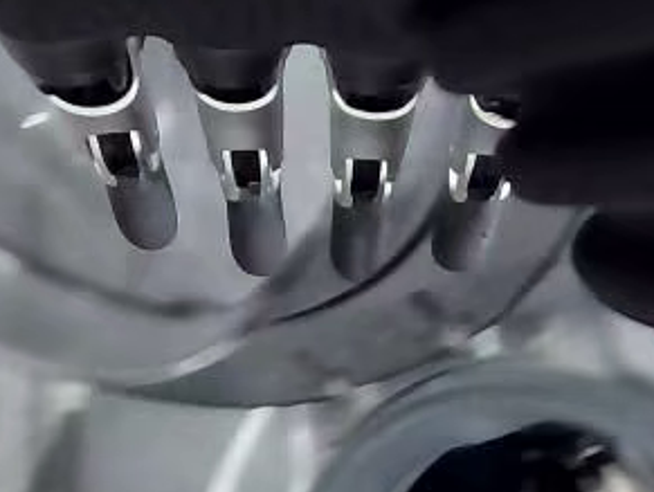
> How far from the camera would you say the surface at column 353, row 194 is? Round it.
roughly 16 cm
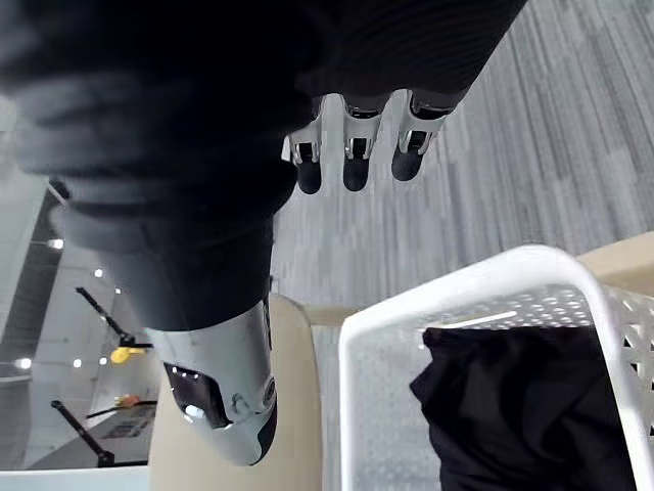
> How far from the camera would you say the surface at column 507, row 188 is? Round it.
roughly 82 cm
